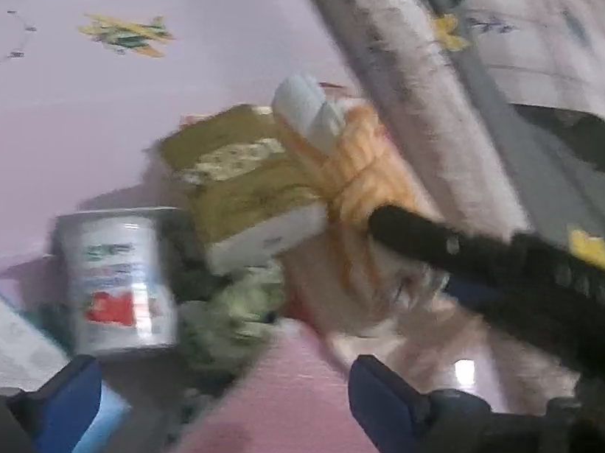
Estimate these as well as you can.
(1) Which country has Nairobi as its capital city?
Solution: Kenya has Nairobi as its capital city.
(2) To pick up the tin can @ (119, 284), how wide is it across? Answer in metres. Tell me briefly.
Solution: About 0.041m, judging by the image.
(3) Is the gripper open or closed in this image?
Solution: It appears open.
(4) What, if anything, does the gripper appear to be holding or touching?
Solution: Possibly an orange and white item.
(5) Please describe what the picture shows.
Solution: The picture shows a blurry close view of dark gripper parts near a white container with red fruit artwork, a gold and white package, an orange and white item, and some crumpled green and pink materials on a pale surface.
